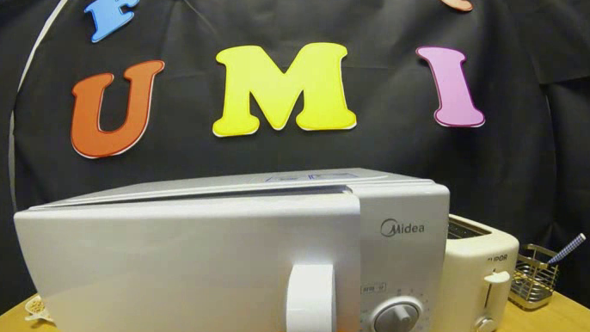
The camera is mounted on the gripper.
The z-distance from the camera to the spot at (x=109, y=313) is 128 mm.
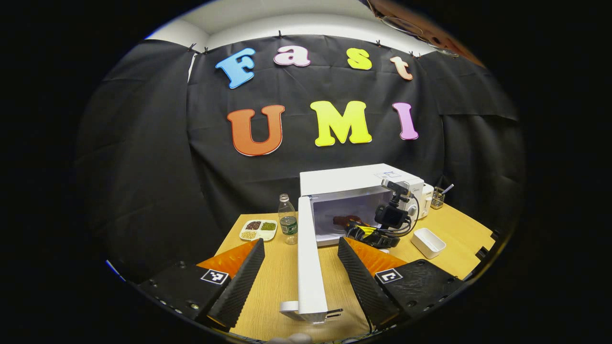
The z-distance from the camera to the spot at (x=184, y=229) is 584 mm.
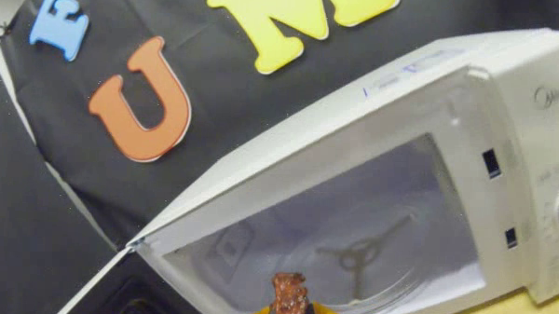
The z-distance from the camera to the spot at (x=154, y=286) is 225 mm.
